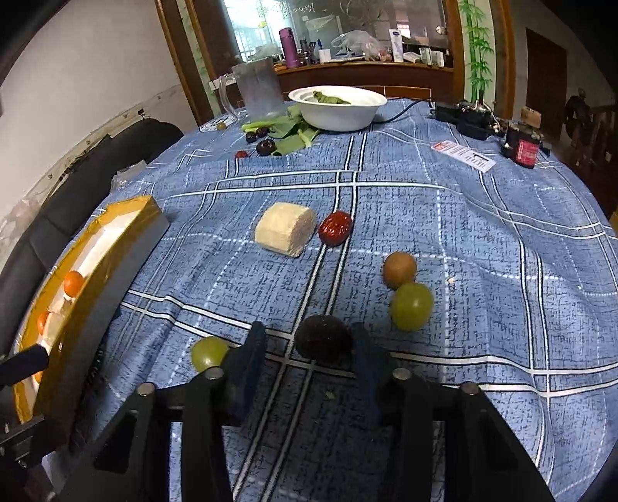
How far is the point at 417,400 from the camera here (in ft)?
0.197

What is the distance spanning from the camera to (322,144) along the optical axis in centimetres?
28.5

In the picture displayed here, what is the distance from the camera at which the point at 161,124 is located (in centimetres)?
98.8

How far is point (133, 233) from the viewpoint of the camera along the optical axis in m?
0.186

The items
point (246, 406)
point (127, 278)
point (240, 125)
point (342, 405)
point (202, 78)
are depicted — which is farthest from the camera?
point (202, 78)

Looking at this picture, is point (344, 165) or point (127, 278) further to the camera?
point (344, 165)

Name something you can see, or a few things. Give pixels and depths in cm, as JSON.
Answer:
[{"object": "dark plum", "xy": [323, 338], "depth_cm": 11.0}, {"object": "green grape", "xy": [208, 353], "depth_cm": 11.3}, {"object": "worktop", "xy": [482, 239], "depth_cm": 14.0}]

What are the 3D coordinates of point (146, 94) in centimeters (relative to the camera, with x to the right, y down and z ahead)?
(-102.5, -111.4, 95.5)

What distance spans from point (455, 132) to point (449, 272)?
0.309 m

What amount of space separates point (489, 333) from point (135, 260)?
292 millimetres

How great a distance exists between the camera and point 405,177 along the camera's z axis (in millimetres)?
203

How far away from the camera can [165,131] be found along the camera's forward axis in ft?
3.357

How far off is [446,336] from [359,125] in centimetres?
30.3

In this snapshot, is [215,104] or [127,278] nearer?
[127,278]

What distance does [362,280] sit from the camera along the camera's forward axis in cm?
14.9

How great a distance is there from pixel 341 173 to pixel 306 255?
4.02 inches

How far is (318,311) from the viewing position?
14.1 cm

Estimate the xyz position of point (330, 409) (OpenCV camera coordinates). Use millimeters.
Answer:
(12, 71, 102)
